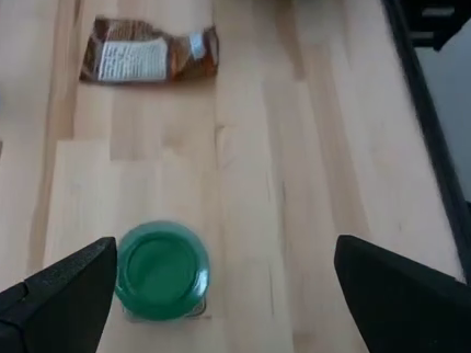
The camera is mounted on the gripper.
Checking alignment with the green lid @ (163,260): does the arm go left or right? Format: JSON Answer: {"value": "left"}
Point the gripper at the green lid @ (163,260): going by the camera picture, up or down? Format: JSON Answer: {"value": "down"}
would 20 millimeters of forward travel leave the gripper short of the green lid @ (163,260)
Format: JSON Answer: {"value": true}
